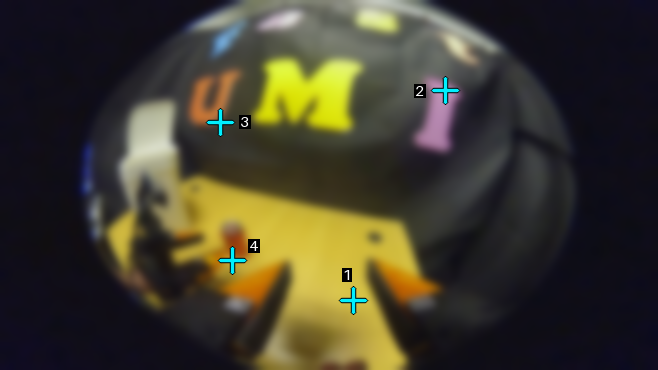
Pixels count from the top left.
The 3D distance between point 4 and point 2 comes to 91.5 centimeters.
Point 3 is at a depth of 51.4 centimeters.
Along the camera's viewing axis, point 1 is 29.0 centimeters out.
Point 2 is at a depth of 37.8 centimeters.
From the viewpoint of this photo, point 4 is 33.1 centimeters away.
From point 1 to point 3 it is 81.6 centimeters.
